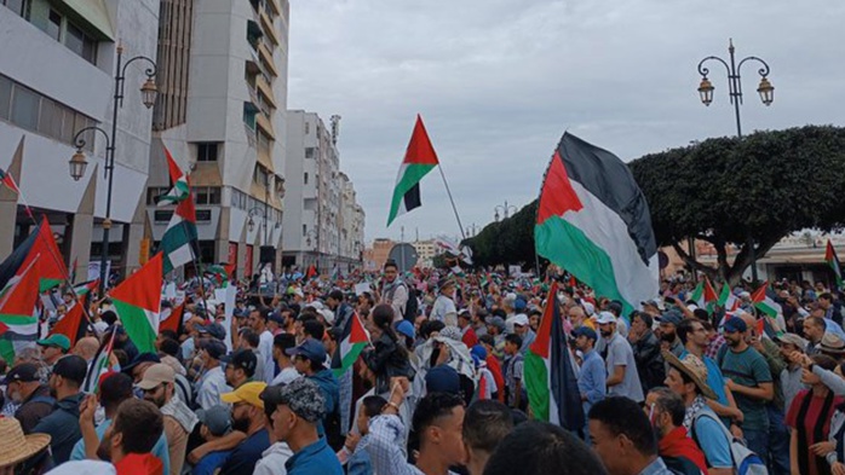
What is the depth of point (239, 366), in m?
4.488
